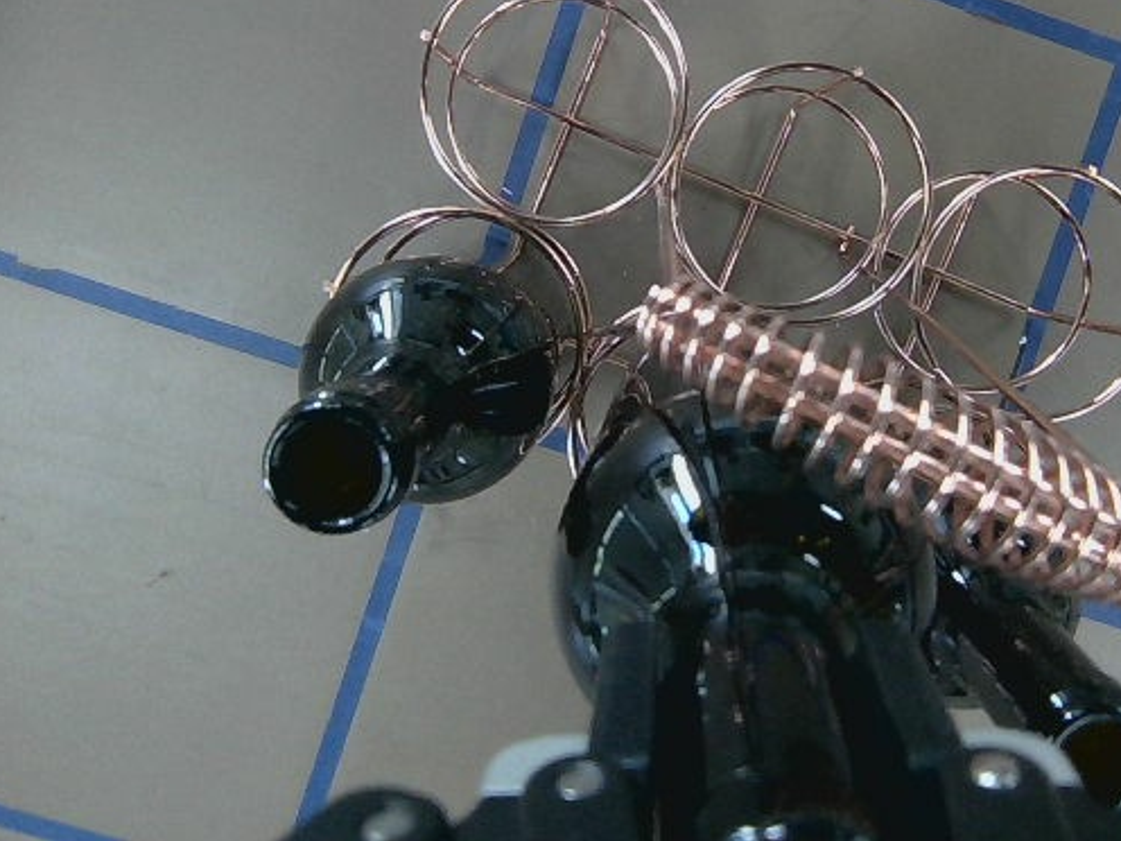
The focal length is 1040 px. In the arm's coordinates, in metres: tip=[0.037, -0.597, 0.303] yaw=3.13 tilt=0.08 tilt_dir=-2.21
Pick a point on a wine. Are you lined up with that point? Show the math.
Wine: at (672, 525)
Going straight down, the gripper lands at: (757, 686)
Gap right in the picture ≈ -0.012 m
Gap up in the picture ≈ 0.019 m
Picture right, in the arm's axes = (cos(yaw), sin(yaw)) = (cos(3.13), sin(3.13)) = (-1.000, 0.012)
Picture up, in the arm's axes = (-sin(yaw), cos(yaw)) = (-0.012, -1.000)
Move = gap right × picture right + gap up × picture up = -0.012 × (-1.000, 0.012) + 0.019 × (-0.012, -1.000) = (0.012, -0.019) m
New position = tip + move = (0.037, -0.597) + (0.012, -0.019) = (0.049, -0.616) m
Length of the move = √(0.012² + (-0.019)²) = 0.022 m
Lined up (within 0.02 m)? 0.022 ≥ 0.02, so no
